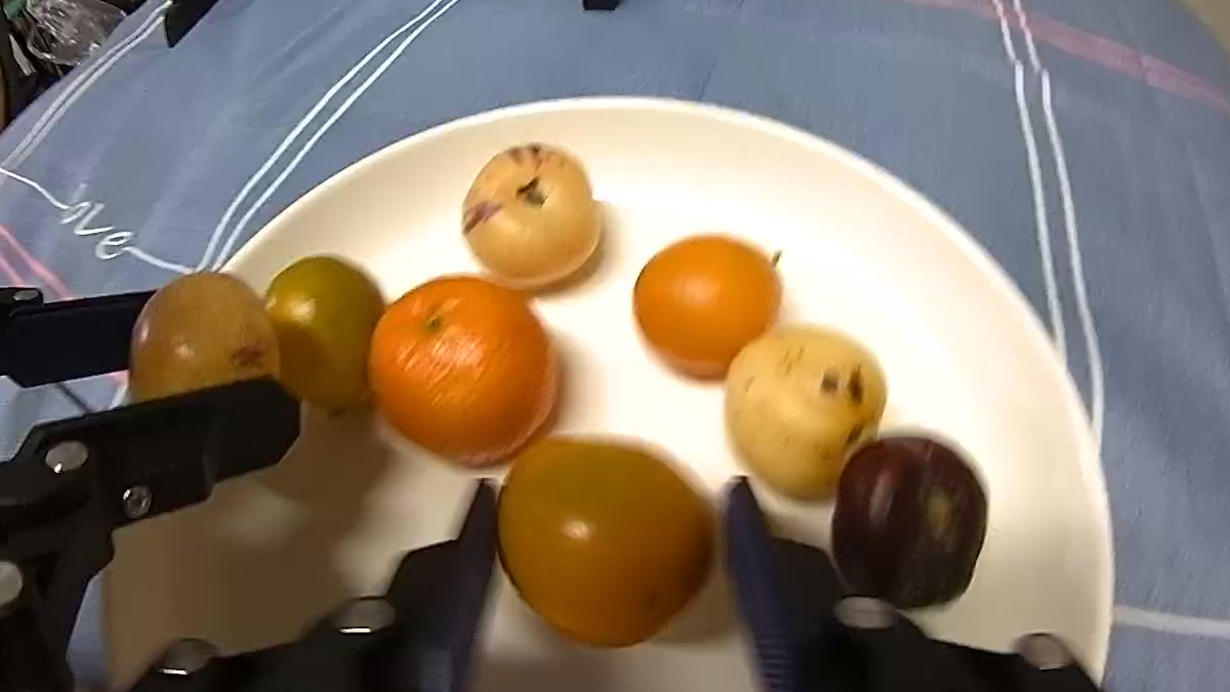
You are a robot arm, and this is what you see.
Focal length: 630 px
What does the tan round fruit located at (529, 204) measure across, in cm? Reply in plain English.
The tan round fruit located at (529, 204) has a width of 3.7 cm.
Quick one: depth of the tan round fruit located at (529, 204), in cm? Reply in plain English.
The tan round fruit located at (529, 204) appears at a camera distance of 16.7 cm.
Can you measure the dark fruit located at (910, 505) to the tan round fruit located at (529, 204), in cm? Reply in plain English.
Going straight from the dark fruit located at (910, 505) to the tan round fruit located at (529, 204) covers 12.1 cm.
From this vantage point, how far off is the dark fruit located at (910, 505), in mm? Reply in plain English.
From the viewpoint of this photo, the dark fruit located at (910, 505) is 116 mm away.
